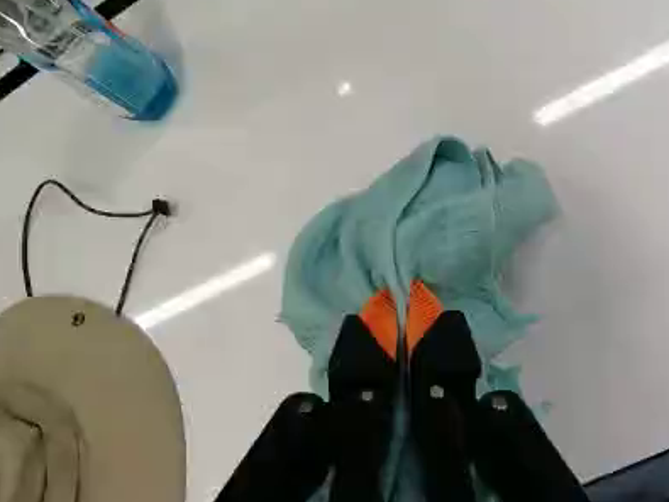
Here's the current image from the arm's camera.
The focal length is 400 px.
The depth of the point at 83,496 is 13.7 inches.
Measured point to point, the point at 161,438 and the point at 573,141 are 15.0 inches apart.
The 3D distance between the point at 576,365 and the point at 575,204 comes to 4.2 inches.
